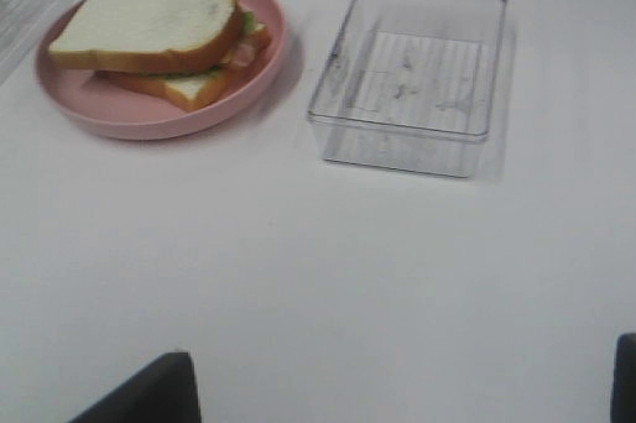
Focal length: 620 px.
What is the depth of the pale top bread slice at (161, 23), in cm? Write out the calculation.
True size ≈ 13.2 cm
Edge pixels: (72, 19), (240, 28)
Apparent size = sqrt((240 - 72)^2 + (28 - 19)^2) = 168 px
Depth = focal length * true size / apparent size = 620 * 13.2 / 168 = 48.7 cm
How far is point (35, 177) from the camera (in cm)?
46.7
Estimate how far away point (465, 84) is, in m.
0.537
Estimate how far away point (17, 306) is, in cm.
39.8
